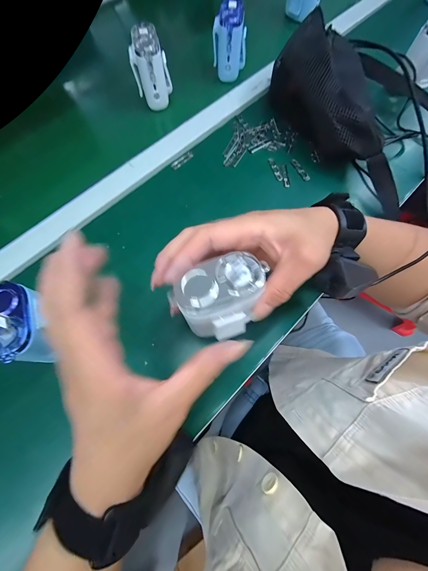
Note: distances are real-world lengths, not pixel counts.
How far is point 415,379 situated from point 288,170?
0.308 m

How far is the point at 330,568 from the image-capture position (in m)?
0.138

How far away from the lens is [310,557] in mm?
146

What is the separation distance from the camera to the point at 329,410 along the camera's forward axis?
0.649ft

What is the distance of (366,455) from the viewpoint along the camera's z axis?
16.6 cm

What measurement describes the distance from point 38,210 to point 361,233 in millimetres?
728

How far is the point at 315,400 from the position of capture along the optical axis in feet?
0.705

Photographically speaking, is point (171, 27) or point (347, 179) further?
point (171, 27)

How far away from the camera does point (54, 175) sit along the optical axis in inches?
24.33

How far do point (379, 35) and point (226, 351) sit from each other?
94.5 cm

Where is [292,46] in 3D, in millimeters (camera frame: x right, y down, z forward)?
(114, -349, 346)

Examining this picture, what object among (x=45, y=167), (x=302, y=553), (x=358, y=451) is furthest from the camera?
(x=45, y=167)

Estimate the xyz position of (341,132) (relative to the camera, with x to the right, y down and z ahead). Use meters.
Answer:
(0.172, -0.206, 0.318)

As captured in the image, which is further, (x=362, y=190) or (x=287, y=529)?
(x=362, y=190)

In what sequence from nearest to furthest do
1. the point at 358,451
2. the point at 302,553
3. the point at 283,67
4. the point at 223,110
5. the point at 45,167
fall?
the point at 302,553 → the point at 358,451 → the point at 283,67 → the point at 223,110 → the point at 45,167

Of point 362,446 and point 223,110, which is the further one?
point 223,110

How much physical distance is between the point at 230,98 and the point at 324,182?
0.233m

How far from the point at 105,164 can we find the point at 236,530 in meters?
0.780

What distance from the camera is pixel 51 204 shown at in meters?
0.631

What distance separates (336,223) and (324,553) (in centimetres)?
22.8

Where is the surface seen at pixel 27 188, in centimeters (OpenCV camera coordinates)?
(-46.8, -24.4, 59.2)

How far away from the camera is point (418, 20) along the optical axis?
55.2cm

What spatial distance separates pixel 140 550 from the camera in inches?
34.08
